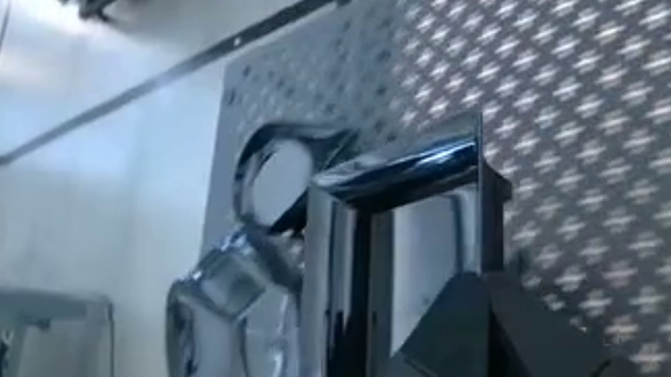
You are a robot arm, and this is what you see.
Q1. Depth to the glossy square mini plate at 380,259, please. I need it in cm.
A1. 13.9 cm

Q2. Depth to the spot at pixel 578,77, please. I need it in cm.
A2. 21.2 cm

Q3. Depth to the spot at pixel 562,361, please. I need it in cm.
A3. 7.1 cm

Q4. Depth to the spot at pixel 394,152, please. I need it in cm.
A4. 13.2 cm

Q5. Depth to the spot at pixel 46,181, please. I need it in cm.
A5. 346.0 cm

Q6. Depth to the spot at pixel 529,253, please. I need it in cm.
A6. 21.0 cm

